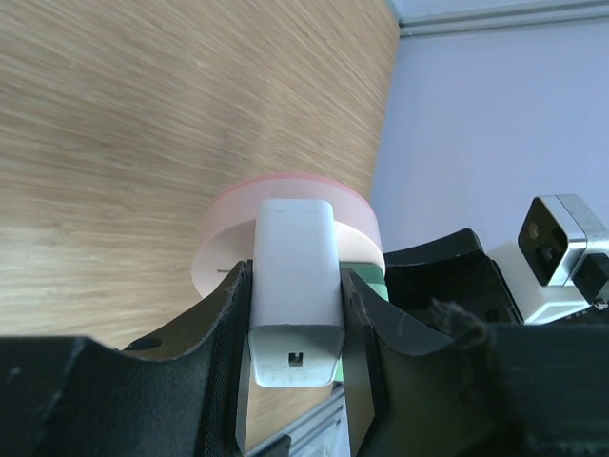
Q: Scanning upward from the bottom edge of the image, which of the pale pink charger or the white plug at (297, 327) do you hit first?
A: the white plug
Q: If the picture were mirrored top-to-bottom, would the pale pink charger then sit nearer the top edge than the white plug?
A: no
